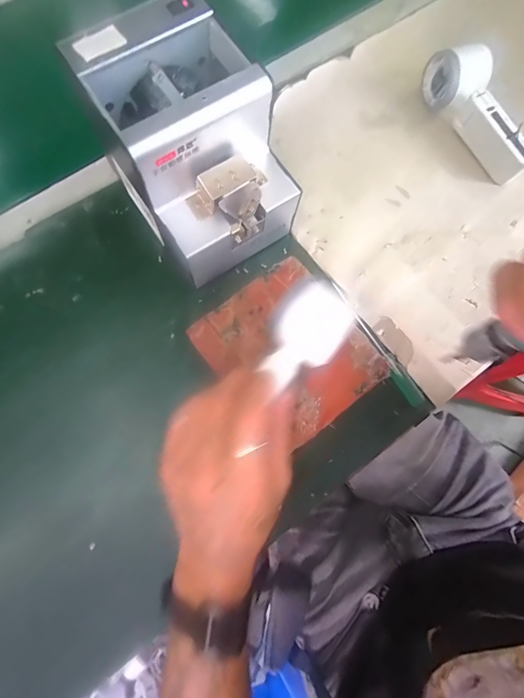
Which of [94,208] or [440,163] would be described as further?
[440,163]

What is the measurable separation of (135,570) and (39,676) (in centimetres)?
10.0

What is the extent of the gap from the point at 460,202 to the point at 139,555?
50.7cm

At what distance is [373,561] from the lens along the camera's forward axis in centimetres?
40.8

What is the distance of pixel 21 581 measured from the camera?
32.0cm

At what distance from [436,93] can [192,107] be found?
33.6 centimetres

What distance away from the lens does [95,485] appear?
35.7cm

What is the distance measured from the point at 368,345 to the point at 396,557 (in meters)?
0.243

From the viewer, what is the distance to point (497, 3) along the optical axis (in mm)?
460

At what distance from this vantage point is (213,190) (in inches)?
11.13

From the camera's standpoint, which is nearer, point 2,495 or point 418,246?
point 2,495

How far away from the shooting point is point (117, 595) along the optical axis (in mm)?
333

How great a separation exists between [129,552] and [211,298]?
263 mm

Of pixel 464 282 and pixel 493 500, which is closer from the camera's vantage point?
pixel 464 282

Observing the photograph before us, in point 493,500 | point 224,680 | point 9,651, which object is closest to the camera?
point 224,680

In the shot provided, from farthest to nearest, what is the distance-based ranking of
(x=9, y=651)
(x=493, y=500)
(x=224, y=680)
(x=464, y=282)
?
(x=493, y=500) > (x=464, y=282) > (x=9, y=651) > (x=224, y=680)

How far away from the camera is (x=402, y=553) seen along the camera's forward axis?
398 millimetres

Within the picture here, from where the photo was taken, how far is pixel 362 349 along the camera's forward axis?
326 mm

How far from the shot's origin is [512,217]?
403 millimetres

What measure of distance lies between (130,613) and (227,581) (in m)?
0.146

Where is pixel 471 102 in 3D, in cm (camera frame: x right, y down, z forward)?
(22.9, -27.3, 38.7)

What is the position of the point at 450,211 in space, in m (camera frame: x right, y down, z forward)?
(0.212, -0.157, 0.403)

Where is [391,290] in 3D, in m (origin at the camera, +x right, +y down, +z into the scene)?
(0.137, -0.064, 0.380)
